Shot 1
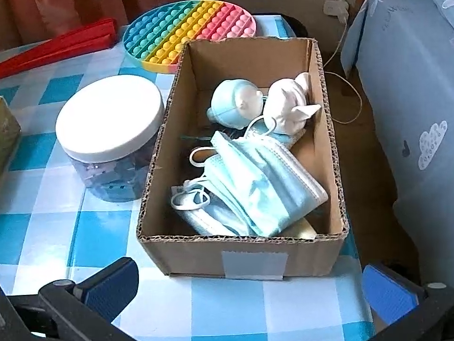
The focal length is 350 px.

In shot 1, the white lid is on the left.
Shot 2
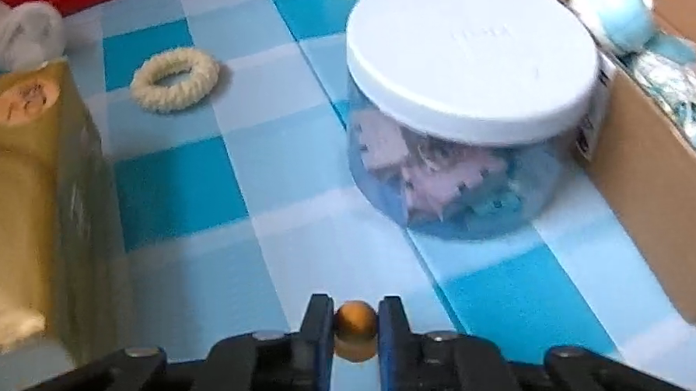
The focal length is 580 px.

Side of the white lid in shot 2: right.
